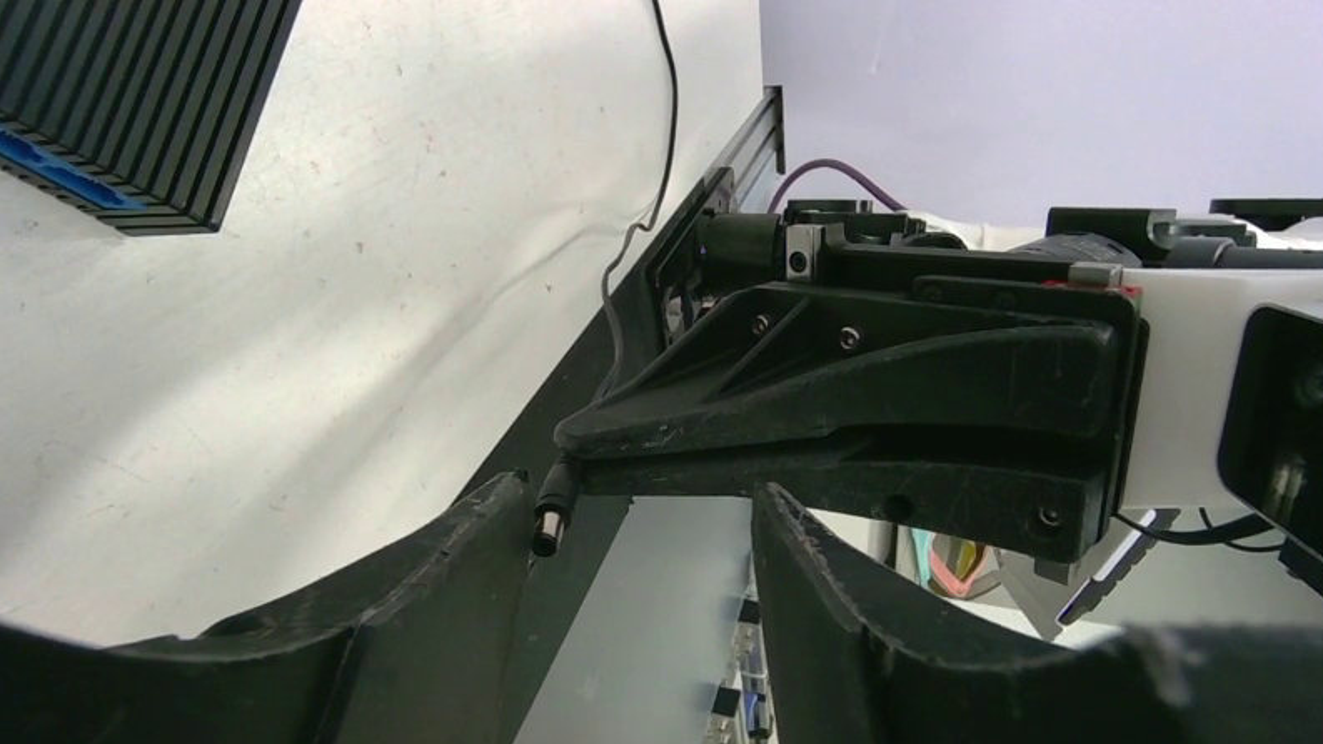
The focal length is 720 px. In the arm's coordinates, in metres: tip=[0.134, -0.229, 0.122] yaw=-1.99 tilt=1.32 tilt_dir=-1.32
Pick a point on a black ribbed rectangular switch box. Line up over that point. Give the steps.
Black ribbed rectangular switch box: at (114, 87)
Where the gripper would land: (223, 440)
Error right in the image ~ -0.033 m
Error up in the image ~ 0.077 m
Image right, in the arm's axes = (cos(yaw), sin(yaw)) = (cos(-1.99), sin(-1.99)) = (-0.407, -0.913)
Image up, in the arm's axes = (-sin(yaw), cos(yaw)) = (0.913, -0.407)
Move = error right * image right + error up * image up = -0.033 * (-0.407, -0.913) + 0.077 * (0.913, -0.407) = (0.084, -0.001) m
Target = tip + move = (0.134, -0.229) + (0.084, -0.001) = (0.218, -0.230) m
Distance to move = sqrt(0.084**2 + (-0.001)**2) = 0.084 m
Lined up before the move (within 0.02 m)? 0.084 >= 0.02, so no
